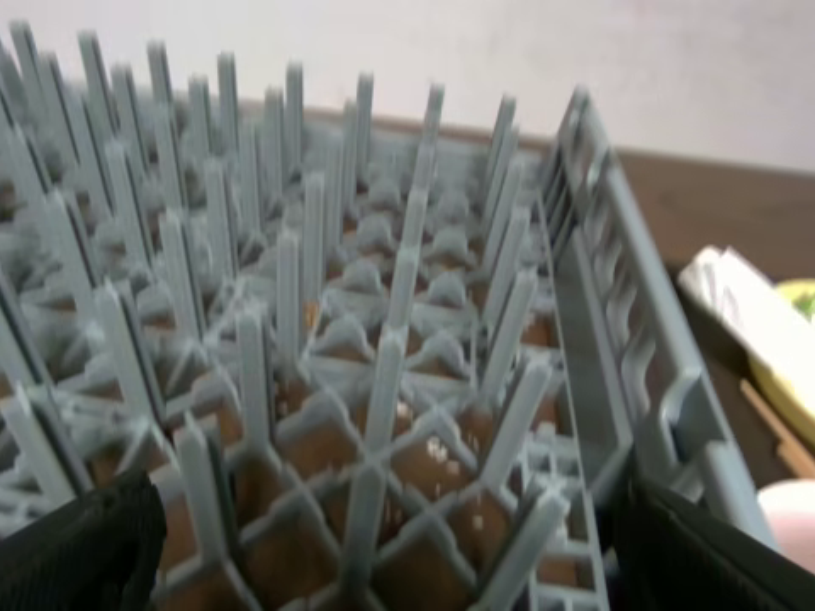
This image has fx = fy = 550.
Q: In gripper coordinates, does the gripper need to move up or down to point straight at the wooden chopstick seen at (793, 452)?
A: down
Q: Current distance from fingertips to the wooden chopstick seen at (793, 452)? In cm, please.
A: 29.4cm
